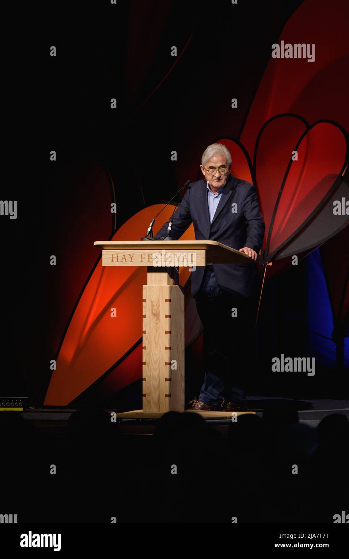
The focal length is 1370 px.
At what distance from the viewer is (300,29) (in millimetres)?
8453

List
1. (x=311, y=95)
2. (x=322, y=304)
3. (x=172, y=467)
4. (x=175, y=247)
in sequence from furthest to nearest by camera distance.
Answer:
(x=322, y=304), (x=311, y=95), (x=175, y=247), (x=172, y=467)

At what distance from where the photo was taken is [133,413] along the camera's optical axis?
6281 mm

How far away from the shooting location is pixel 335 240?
9086 millimetres

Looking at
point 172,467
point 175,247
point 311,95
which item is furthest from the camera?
point 311,95

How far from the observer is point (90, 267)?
875 cm

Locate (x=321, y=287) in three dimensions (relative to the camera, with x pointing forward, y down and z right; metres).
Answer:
(10.91, 0.06, 1.17)

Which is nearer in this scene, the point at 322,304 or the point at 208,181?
the point at 208,181

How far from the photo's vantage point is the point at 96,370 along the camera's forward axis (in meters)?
8.69

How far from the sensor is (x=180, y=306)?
21.5 feet

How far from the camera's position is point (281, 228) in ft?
28.1

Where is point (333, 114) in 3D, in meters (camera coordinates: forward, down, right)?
(8.40, -1.01, 0.97)

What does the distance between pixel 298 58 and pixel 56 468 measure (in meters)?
4.85

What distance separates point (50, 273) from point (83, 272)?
0.68 ft

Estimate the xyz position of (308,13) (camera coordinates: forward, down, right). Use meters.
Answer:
(8.48, -1.65, 0.83)

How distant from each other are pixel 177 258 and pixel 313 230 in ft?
8.38

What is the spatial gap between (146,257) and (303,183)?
2560 millimetres

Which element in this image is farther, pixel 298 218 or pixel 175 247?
pixel 298 218

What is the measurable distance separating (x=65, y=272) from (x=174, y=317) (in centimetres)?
251

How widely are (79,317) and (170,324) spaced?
2.56m

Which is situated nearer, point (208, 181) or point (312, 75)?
point (208, 181)

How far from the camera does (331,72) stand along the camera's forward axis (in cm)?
844
